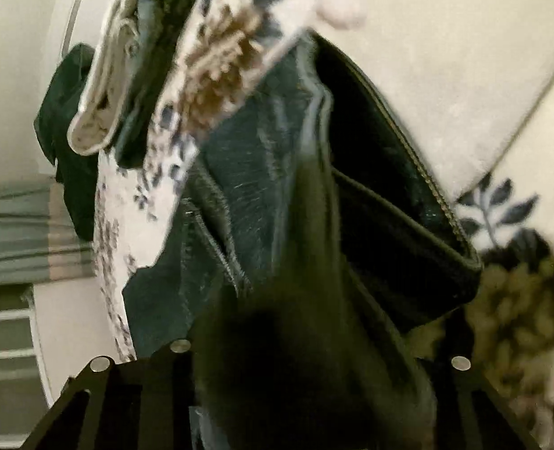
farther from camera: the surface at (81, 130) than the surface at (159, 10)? yes
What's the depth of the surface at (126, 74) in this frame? roughly 36.3 cm
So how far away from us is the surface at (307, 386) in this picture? roughly 6.3 cm
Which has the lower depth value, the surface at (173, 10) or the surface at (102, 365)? the surface at (102, 365)
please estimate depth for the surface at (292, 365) roughly 6.8 cm
